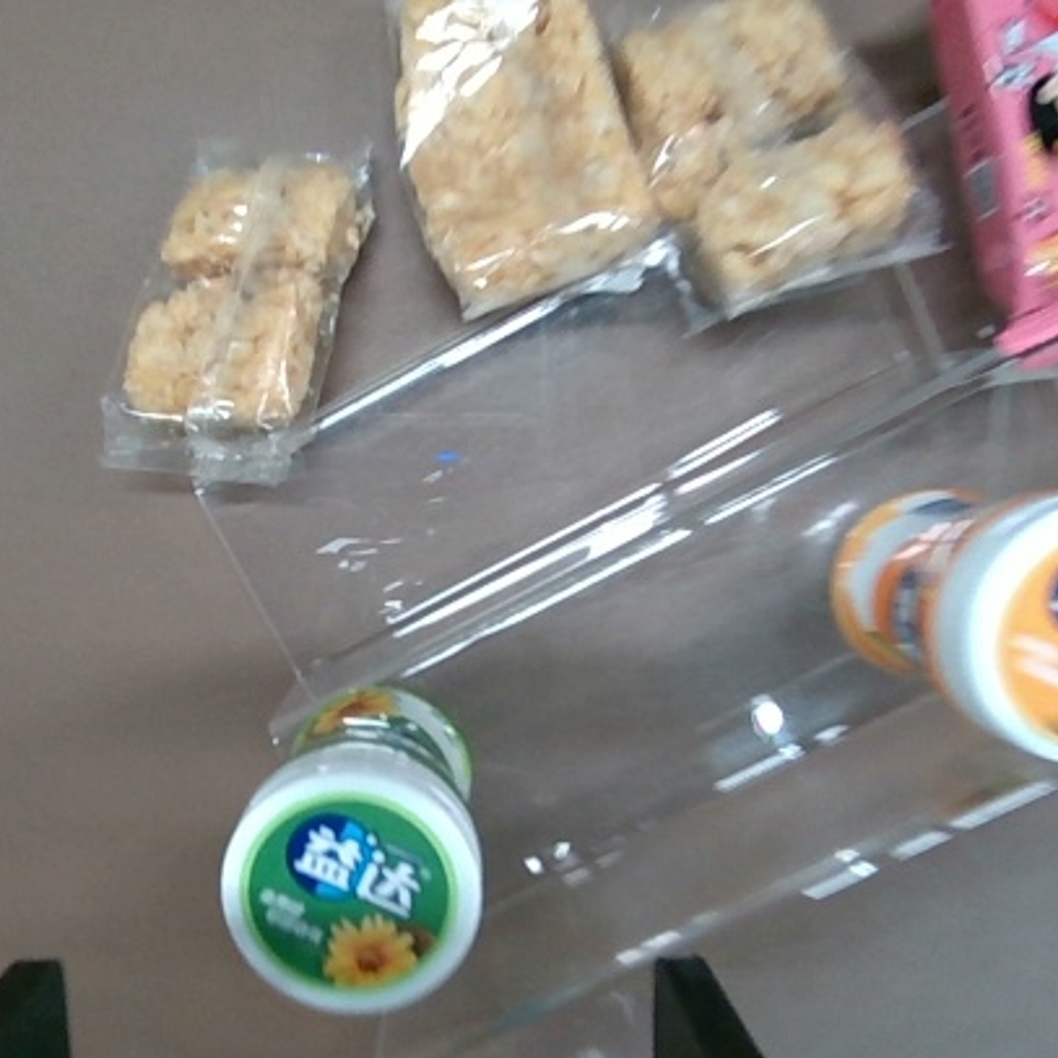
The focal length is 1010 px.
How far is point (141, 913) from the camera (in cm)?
39.7
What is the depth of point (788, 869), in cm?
38.0
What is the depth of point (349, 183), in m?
0.331
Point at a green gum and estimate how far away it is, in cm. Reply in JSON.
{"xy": [352, 905], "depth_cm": 20.9}
